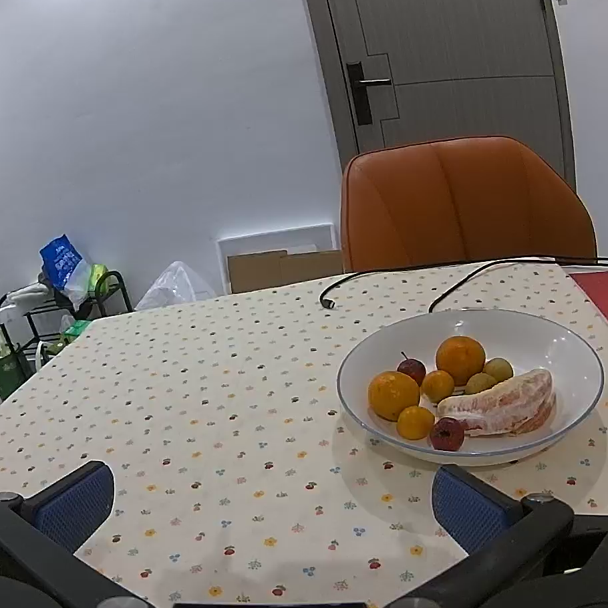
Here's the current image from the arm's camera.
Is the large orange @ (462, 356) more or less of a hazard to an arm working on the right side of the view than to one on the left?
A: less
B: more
B
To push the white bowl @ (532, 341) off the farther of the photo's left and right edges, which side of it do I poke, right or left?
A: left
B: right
B
